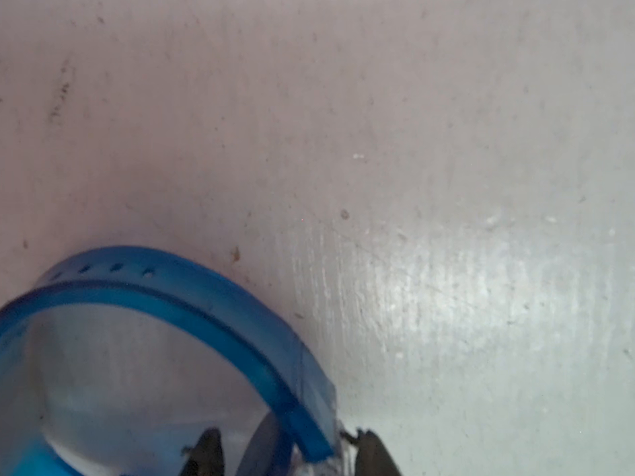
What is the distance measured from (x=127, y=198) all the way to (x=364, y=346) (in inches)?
2.54

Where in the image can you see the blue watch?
(142,302)

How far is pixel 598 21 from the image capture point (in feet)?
0.314

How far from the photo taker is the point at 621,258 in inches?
4.49

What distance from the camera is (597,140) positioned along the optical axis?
4.09 inches

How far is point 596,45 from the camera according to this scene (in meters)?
0.097

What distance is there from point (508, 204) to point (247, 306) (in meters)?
0.063

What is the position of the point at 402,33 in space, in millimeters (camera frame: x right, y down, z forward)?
(17, -40, 92)

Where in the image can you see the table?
[545, 85]

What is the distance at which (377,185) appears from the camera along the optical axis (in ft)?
0.332

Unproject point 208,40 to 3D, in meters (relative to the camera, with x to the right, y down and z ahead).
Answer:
(-0.022, -0.038, 0.088)

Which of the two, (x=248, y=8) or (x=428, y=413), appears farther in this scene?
(x=428, y=413)

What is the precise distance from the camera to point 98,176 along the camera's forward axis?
0.093m

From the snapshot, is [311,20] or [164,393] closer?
[311,20]

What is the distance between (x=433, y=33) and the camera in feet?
0.303

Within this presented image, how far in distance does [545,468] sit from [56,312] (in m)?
0.131

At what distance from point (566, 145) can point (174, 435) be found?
113 mm

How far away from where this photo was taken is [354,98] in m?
0.095
